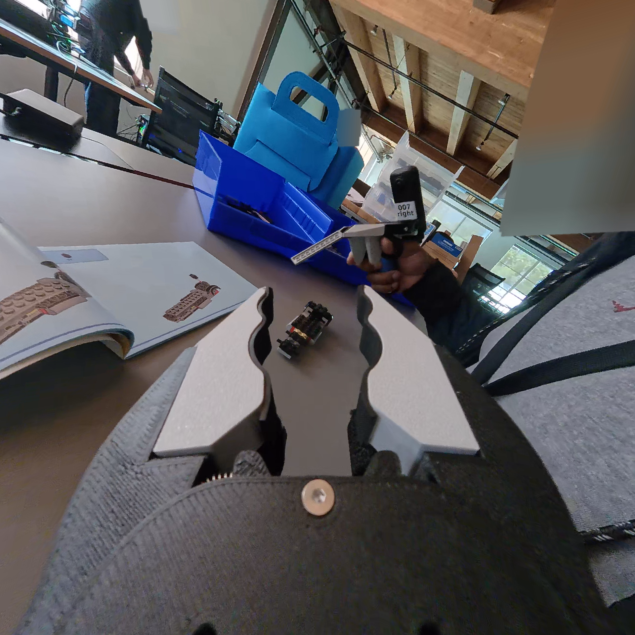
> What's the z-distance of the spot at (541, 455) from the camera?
About 7.6 inches.
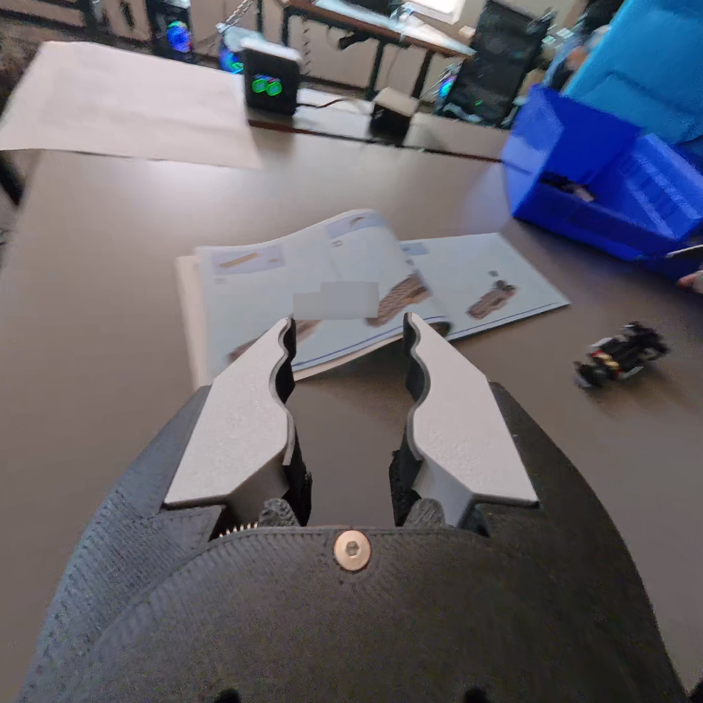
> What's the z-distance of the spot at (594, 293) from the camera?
About 14.1 inches.
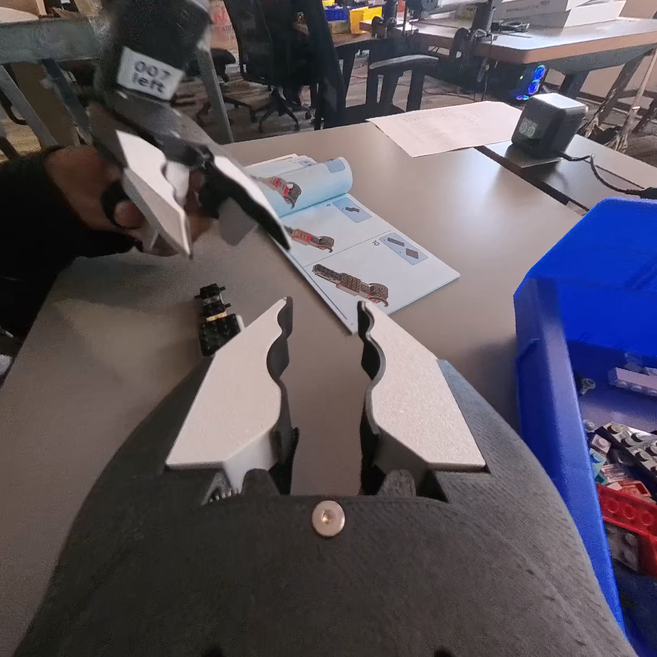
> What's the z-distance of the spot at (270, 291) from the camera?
About 10.5 inches.
